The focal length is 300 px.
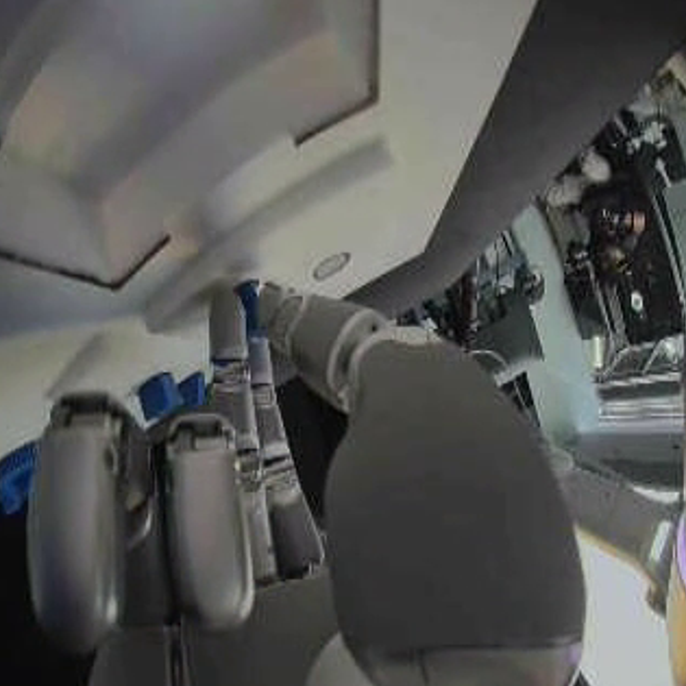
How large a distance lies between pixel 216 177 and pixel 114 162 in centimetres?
2.1

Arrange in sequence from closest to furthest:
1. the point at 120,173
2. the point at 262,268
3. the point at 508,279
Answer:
1. the point at 120,173
2. the point at 262,268
3. the point at 508,279

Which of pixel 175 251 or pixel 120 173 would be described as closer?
pixel 120 173

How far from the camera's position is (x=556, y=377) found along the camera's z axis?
2.67m

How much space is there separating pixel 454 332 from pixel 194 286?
2.333 ft

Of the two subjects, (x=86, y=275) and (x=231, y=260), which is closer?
(x=86, y=275)

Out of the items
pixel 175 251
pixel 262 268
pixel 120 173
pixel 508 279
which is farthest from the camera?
pixel 508 279

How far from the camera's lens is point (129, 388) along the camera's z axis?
0.14m

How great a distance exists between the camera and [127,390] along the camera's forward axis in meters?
0.14

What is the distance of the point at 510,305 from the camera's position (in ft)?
4.76

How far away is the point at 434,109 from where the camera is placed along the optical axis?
94 millimetres

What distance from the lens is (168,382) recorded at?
15.2 cm

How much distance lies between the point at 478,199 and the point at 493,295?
1.45m

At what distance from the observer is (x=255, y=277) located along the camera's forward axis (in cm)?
12.8

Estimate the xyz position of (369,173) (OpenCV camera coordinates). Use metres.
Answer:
(0.010, -0.052, 0.107)

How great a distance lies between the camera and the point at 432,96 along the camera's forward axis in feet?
0.29

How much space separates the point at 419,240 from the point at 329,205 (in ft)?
0.43

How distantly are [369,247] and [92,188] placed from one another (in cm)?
15.7

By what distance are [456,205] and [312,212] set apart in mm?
132

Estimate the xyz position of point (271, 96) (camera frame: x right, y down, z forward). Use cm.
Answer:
(-1.2, -3.5, 4.5)

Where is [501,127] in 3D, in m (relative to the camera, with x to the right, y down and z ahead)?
(0.079, -0.089, 0.124)

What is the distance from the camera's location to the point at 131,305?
0.09 metres

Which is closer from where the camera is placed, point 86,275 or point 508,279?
point 86,275
